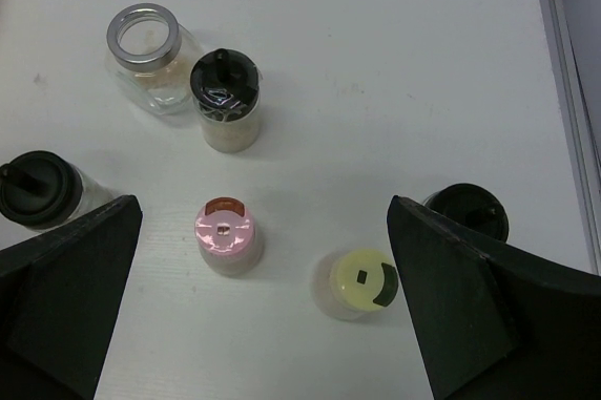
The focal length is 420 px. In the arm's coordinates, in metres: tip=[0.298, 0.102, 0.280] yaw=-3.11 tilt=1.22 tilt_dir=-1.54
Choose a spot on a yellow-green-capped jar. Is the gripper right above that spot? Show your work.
Yellow-green-capped jar: pixel (363, 282)
Spot straight below the gripper: (261, 268)
Offset right in the picture ≈ 0.076 m
Offset up in the picture ≈ -0.019 m
Picture right, in the arm's axes = (cos(yaw), sin(yaw)) = (cos(-3.11), sin(-3.11)) = (-1.000, -0.032)
Picture up, in the arm's axes = (-sin(yaw), cos(yaw)) = (0.032, -1.000)
Move = offset right × picture right + offset up × picture up = 0.076 × (-1.000, -0.032) + (-0.019) × (0.032, -1.000) = (-0.077, 0.017) m
New position = tip + move = (0.298, 0.102) + (-0.077, 0.017) = (0.221, 0.119) m
Length of the move = √((-0.077)² + 0.017²) = 0.079 m
Lined up (within 0.02 m)? 0.079 ≥ 0.02, so no
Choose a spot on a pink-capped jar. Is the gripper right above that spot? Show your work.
Pink-capped jar: pixel (226, 234)
Spot straight below the gripper: (261, 268)
Offset right in the picture ≈ -0.026 m
Offset up in the picture ≈ 0.017 m
Picture right, in the arm's axes = (cos(yaw), sin(yaw)) = (cos(-3.11), sin(-3.11)) = (-1.000, -0.032)
Picture up, in the arm's axes = (-sin(yaw), cos(yaw)) = (0.032, -1.000)
Move = offset right × picture right + offset up × picture up = -0.026 × (-1.000, -0.032) + 0.017 × (0.032, -1.000) = (0.027, -0.016) m
New position = tip + move = (0.298, 0.102) + (0.027, -0.016) = (0.325, 0.086) m
Length of the move = √(0.027² + (-0.016)²) = 0.031 m
Lined up (within 0.02 m)? 0.031 ≥ 0.02, so no
